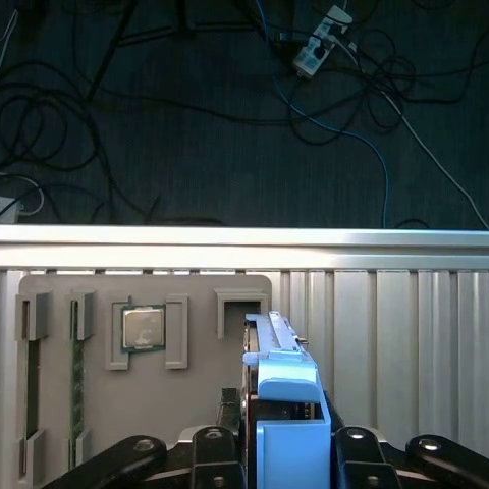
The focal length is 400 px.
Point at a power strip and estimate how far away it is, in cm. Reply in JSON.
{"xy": [315, 51], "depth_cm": 121.4}
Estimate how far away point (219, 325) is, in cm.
30.7
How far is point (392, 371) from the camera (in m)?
0.365
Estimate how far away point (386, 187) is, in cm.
123.8
